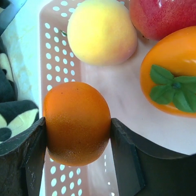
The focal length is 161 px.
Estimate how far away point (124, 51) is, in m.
0.182
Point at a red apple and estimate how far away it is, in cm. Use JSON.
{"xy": [166, 16], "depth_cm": 14.0}
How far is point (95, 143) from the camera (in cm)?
12.3
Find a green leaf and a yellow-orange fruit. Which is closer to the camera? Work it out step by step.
Green leaf: pixel (190, 83), depth ≈ 12.4 cm
Yellow-orange fruit: pixel (101, 30), depth ≈ 16.8 cm
Depths: 12.4 < 16.8
Closer to the camera: green leaf
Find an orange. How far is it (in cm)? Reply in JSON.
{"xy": [77, 123], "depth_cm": 11.8}
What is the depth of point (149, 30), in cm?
15.6
